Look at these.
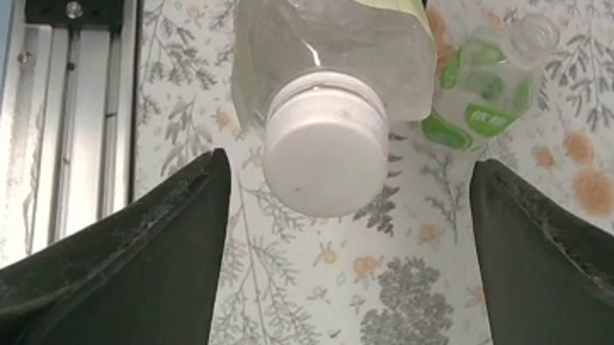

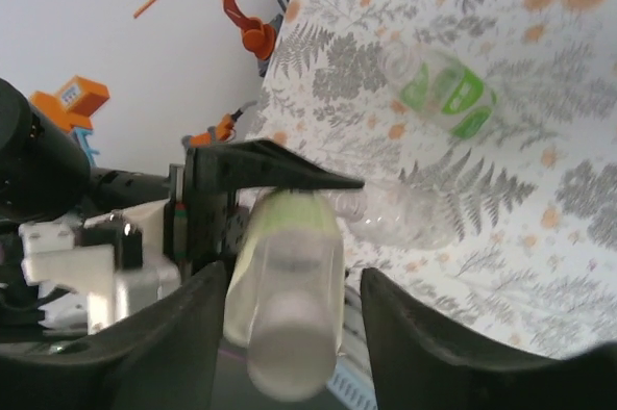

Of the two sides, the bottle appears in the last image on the right.
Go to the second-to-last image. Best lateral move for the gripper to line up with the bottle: right.
